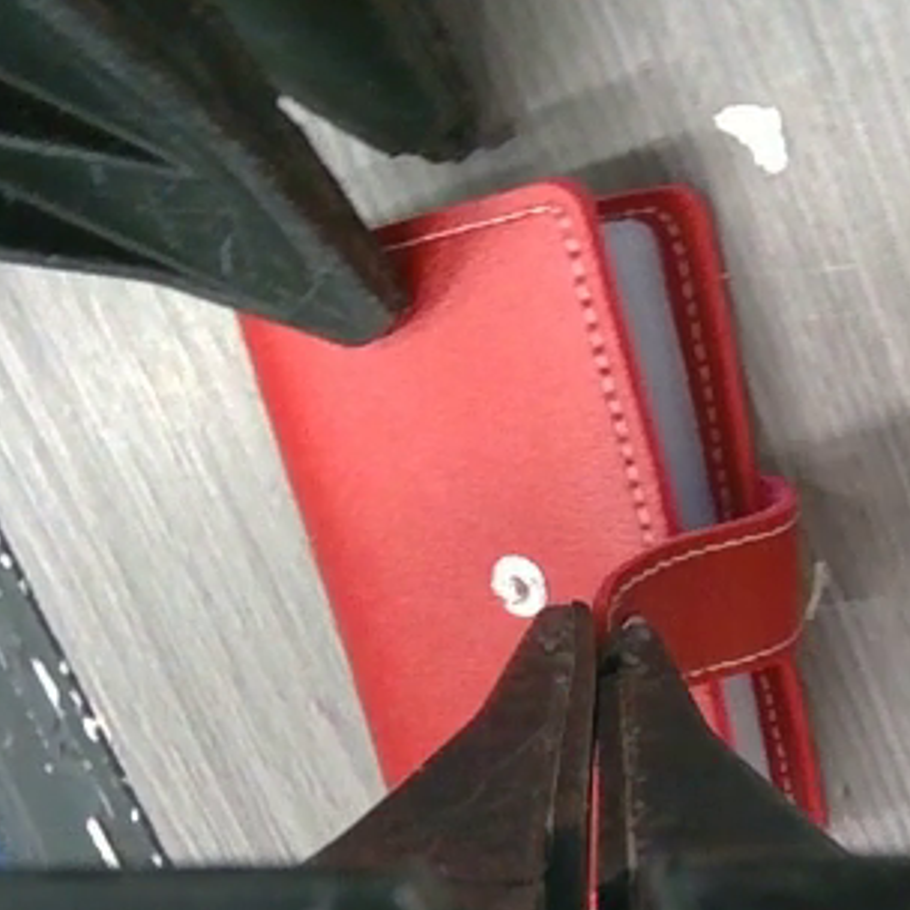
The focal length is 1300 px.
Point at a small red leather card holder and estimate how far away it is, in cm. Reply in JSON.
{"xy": [513, 444], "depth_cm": 17.0}
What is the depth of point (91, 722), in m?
0.285
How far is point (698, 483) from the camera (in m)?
0.173
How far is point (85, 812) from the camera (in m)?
0.299
